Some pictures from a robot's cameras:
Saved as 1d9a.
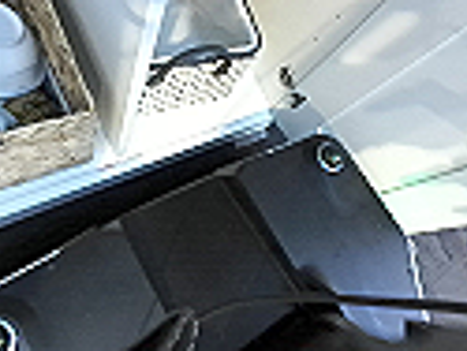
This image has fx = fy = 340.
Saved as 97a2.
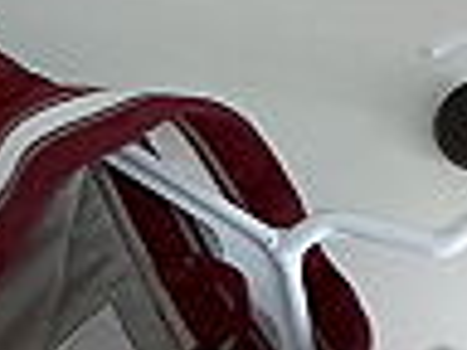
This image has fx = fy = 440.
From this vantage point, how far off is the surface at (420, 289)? 205 millimeters
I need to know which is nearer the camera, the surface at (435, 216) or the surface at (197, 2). the surface at (435, 216)
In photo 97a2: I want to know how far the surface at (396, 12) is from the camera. 235 millimeters
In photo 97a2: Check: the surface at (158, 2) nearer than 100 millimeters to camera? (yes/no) no
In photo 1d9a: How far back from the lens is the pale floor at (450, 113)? 511 millimeters
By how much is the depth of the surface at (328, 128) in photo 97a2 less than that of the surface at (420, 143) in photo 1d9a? 350 millimeters
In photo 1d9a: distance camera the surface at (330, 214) 555 millimeters
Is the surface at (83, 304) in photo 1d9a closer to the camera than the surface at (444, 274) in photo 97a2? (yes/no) no
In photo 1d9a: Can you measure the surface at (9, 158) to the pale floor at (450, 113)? 649 millimeters
